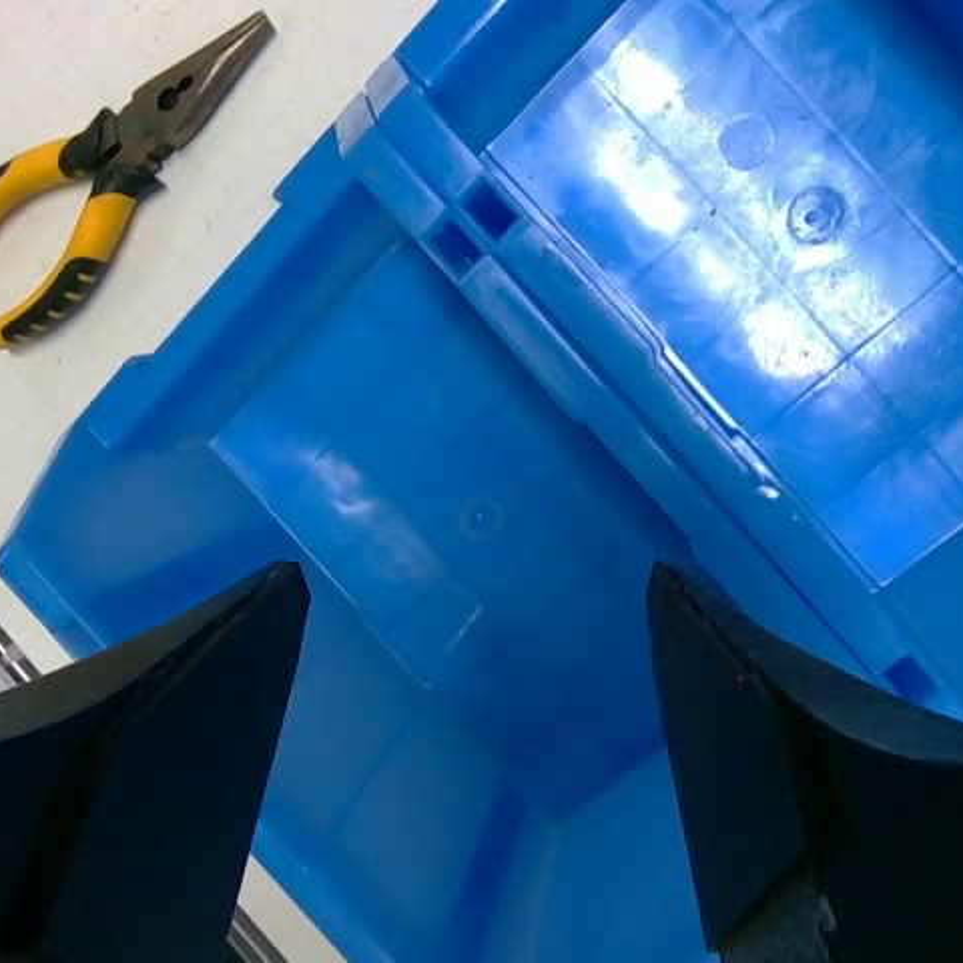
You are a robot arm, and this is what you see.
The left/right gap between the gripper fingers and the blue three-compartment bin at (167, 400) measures 10.7 cm to the left.
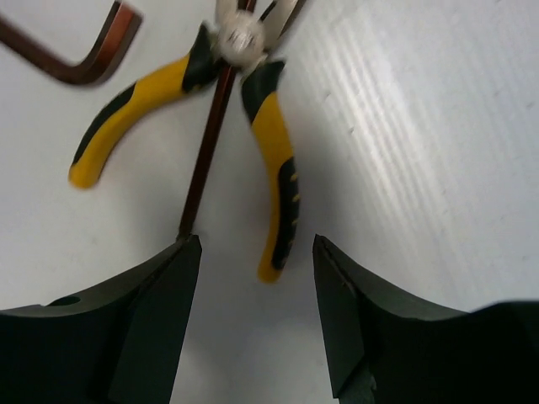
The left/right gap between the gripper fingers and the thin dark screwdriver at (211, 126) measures 2.0 cm to the left.
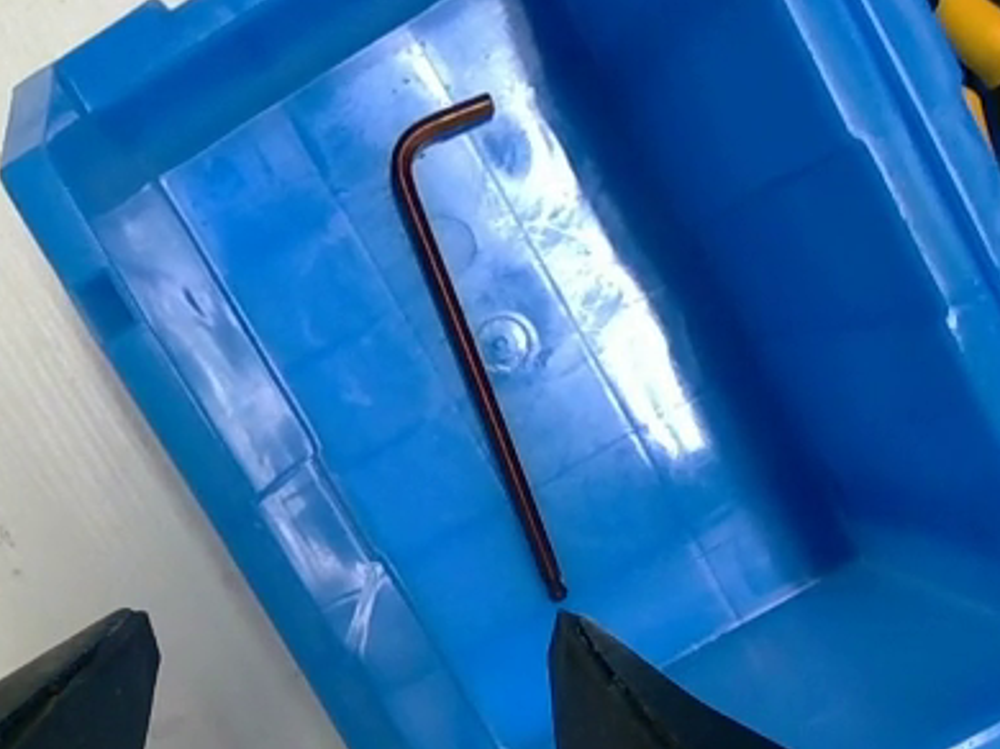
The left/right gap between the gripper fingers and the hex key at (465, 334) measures 2.6 cm to the right.
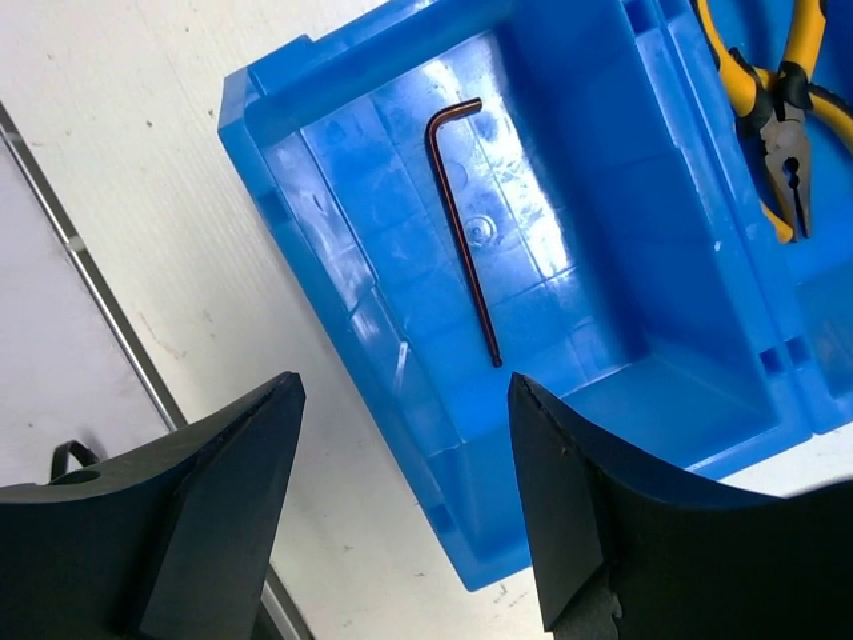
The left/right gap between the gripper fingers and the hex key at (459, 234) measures 2.3 cm to the right.
